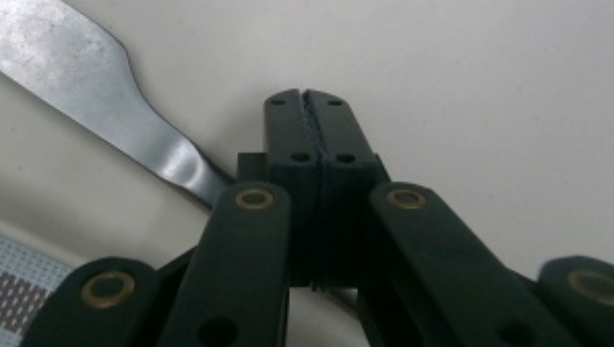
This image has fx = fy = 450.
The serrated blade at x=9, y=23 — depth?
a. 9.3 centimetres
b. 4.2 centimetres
a. 9.3 centimetres

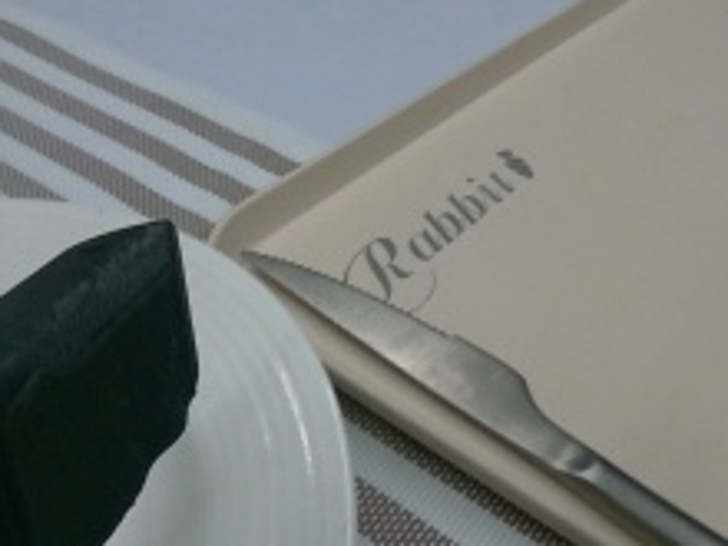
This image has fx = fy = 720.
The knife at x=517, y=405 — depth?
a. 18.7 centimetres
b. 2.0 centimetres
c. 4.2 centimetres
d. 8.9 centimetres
a. 18.7 centimetres

